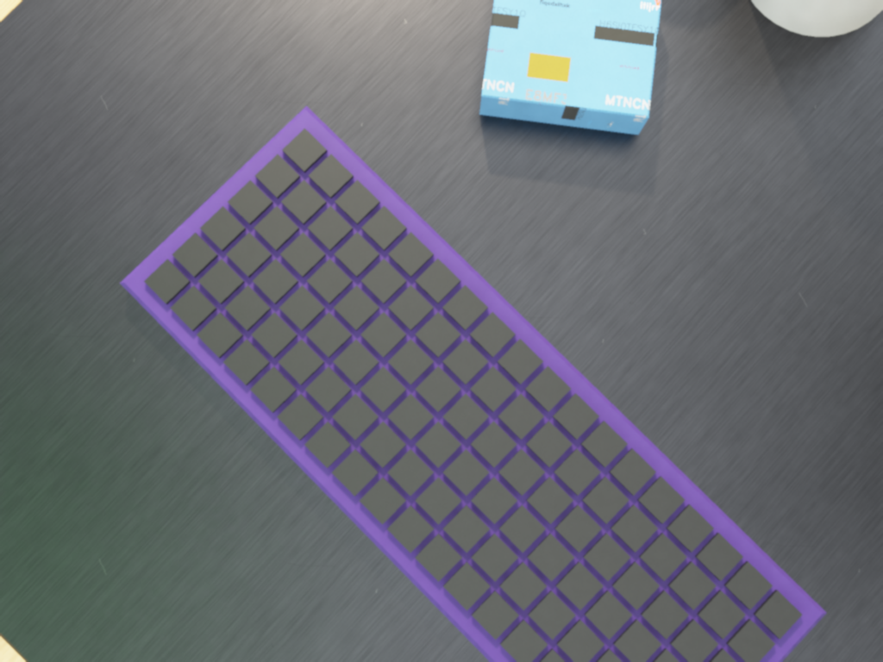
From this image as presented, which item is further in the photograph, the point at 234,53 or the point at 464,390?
the point at 234,53

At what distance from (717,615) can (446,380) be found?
0.170 m

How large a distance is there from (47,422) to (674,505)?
31.3 centimetres

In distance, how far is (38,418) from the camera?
19.36 inches

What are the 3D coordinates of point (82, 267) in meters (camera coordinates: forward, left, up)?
(0.502, 0.184, 0.033)

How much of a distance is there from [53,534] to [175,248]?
0.506 feet

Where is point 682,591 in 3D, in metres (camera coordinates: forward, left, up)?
(0.465, -0.115, -0.124)

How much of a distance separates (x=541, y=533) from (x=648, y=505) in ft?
0.173

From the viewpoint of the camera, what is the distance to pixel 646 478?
0.471 metres

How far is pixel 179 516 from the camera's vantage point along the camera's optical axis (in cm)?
48.6

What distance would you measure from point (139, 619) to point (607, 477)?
0.785 ft

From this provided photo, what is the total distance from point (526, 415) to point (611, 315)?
71 mm

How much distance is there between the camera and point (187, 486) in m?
0.488

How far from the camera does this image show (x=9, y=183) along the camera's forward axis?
508mm

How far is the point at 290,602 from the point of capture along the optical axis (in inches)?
18.91

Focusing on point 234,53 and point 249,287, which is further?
point 234,53

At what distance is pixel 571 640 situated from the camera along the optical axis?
0.462 meters

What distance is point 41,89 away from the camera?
51.4cm

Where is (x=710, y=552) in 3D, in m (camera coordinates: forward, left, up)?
(0.467, -0.129, -0.106)

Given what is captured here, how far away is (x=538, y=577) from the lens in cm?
46.8
